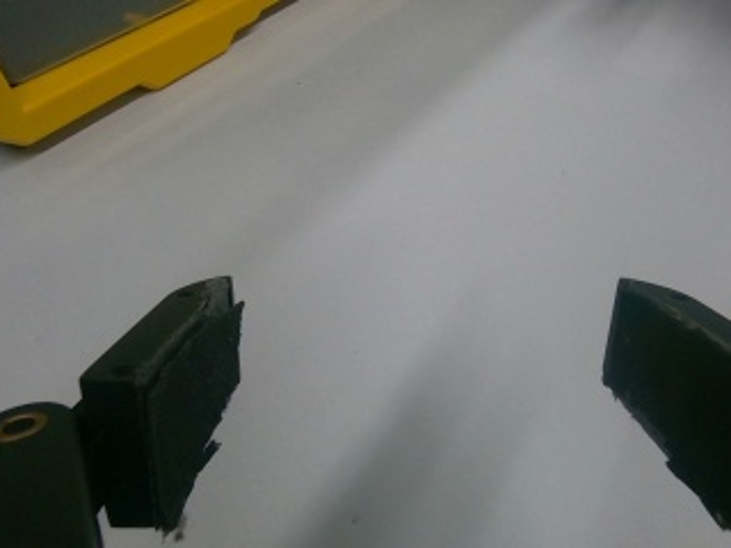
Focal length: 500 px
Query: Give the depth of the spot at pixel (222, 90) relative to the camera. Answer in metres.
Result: about 0.266 metres
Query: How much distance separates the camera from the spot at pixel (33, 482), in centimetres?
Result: about 5.4 centimetres
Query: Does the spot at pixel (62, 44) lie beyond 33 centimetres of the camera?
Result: no
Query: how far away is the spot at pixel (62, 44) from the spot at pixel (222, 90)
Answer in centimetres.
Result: about 7.3 centimetres
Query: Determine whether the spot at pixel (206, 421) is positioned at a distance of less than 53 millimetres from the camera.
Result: no
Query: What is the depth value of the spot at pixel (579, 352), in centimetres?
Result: about 19.6 centimetres
